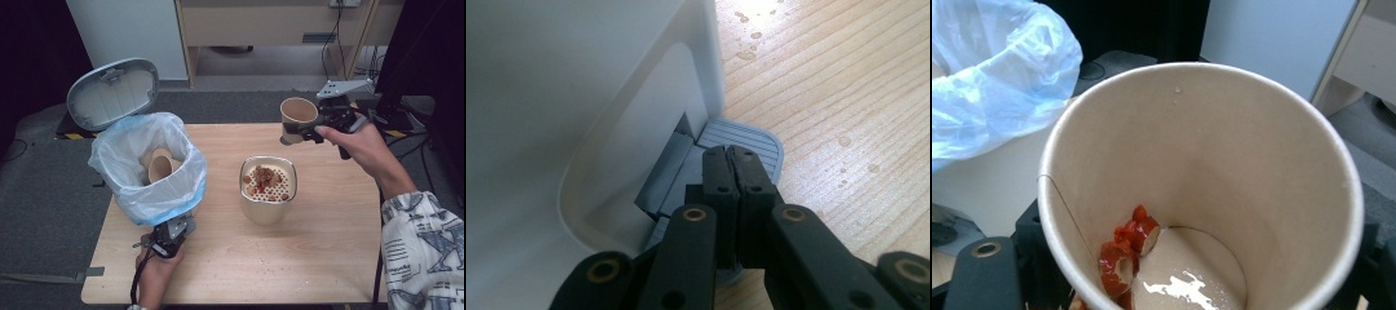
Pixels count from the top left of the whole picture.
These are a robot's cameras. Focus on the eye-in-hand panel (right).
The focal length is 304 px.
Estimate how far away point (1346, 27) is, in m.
1.19
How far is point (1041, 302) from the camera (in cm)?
7.8
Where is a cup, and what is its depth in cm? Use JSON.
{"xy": [1202, 194], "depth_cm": 14.3}
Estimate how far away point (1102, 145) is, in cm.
9.6
